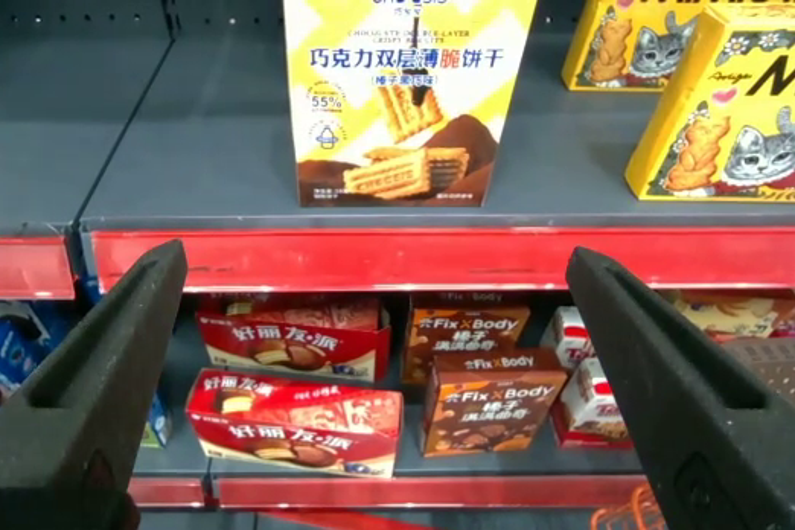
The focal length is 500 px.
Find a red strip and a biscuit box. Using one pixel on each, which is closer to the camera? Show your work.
Red strip: pixel (335, 523), depth ≈ 60.9 cm
Biscuit box: pixel (319, 427), depth ≈ 50.6 cm
Comparison: 50.6 < 60.9
Closer to the camera: biscuit box
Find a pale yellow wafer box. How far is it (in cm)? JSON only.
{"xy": [737, 139], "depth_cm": 27.8}
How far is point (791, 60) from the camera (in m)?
0.249
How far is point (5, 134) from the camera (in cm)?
35.2
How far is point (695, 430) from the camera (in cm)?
7.6
